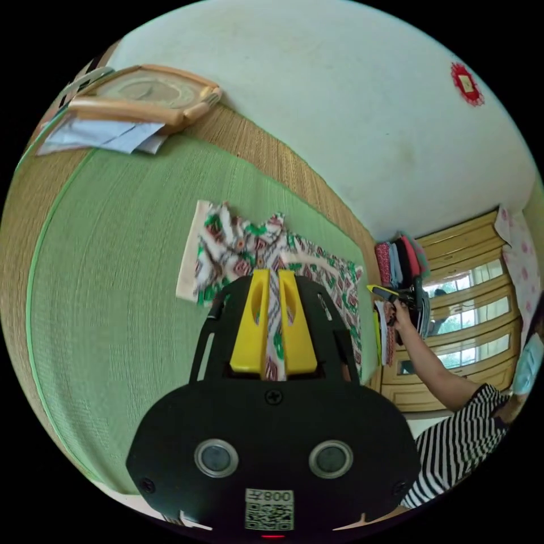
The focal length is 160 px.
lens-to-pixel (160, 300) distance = 16.1 centimetres
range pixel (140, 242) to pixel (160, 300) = 7.8 centimetres
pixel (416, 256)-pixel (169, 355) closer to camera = pixel (169, 355)
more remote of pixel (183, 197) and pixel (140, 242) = pixel (183, 197)
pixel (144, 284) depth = 15.1 centimetres
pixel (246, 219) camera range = 29.6 centimetres
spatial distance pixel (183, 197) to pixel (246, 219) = 12.6 centimetres
